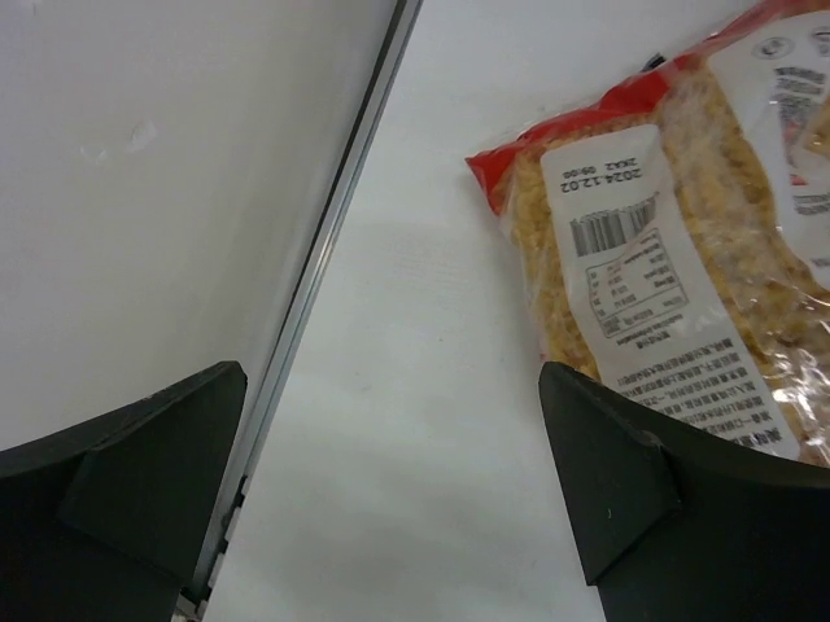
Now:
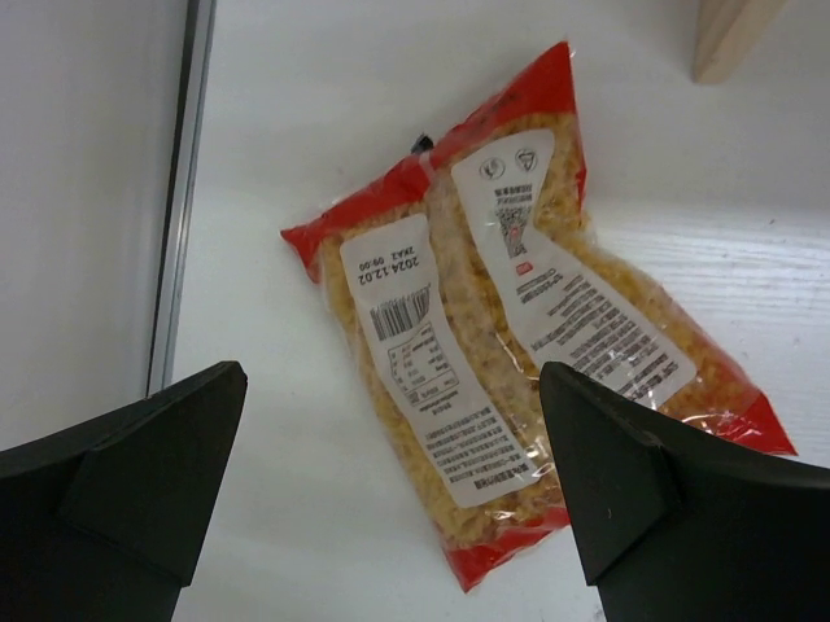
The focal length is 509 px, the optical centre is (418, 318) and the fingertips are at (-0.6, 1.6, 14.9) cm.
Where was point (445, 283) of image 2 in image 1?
[683, 186]
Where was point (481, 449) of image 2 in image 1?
[705, 401]
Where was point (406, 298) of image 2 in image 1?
[621, 210]
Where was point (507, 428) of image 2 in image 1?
[756, 370]
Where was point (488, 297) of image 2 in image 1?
[755, 189]
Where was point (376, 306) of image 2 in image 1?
[580, 217]
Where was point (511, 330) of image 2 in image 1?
[783, 236]
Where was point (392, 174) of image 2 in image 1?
[614, 91]
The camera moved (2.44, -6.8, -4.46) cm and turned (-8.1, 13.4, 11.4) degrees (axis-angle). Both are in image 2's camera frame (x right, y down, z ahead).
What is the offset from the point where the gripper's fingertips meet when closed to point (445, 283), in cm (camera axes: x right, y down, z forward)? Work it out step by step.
Same point in image 1: (683, 186)
Lens distortion: small
With the camera's turn undone = (683, 186) rotated by (8.1, -13.4, -11.4) degrees = (520, 83)
Disparity in y = 83 − 283 = -200 px
Pixels from centre = 83 − 318 = -235 px
Depth = (focal length × move down − pixels from centre × move ahead) ÷ disparity = (509 × (-6.8) − (-235) × (-4.46)) ÷ (-200) = (-3461.2 − 1048.1) ÷ (-200) = -4509.3 ÷ (-200) = 22.5 cm
Right of the camera = (x − centre x) × depth ÷ focal length = (445 − 418) × 22.5 ÷ 509 = 1.2 cm
Down from the camera = (y − centre y) × depth ÷ focal length = (283 − 318) × 22.5 ÷ 509 = -1.5 cm
From the fingertips = (right, down, depth) − fingertips = (1.2, -1.5, 22.5) − (-0.6, 1.6, 14.9) = (1.8, -3.1, 7.6) cm
Between the fingers? no
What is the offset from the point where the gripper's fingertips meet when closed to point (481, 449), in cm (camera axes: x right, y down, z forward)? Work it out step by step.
Same point in image 1: (705, 401)
Lens distortion: small
With the camera's turn undone = (705, 401) rotated by (8.1, -13.4, -11.4) degrees = (566, 283)
Disparity in y = 283 − 449 = -166 px
Pixels from centre = 283 − 318 = -35 px
Depth = (focal length × move down − pixels from centre × move ahead) ÷ disparity = (509 × (-6.8) − (-35) × (-4.46)) ÷ (-166) = (-3461.2 − 156.1) ÷ (-166) = -3617.3 ÷ (-166) = 21.8 cm
Right of the camera = (x − centre x) × depth ÷ focal length = (481 − 418) × 21.8 ÷ 509 = 2.7 cm
Down from the camera = (y − centre y) × depth ÷ focal length = (449 − 318) × 21.8 ÷ 509 = 5.6 cm
From the fingertips = (right, down, depth) − fingertips = (2.7, 5.6, 21.8) − (-0.6, 1.6, 14.9) = (3.3, 4.0, 6.9) cm
Between the fingers? no
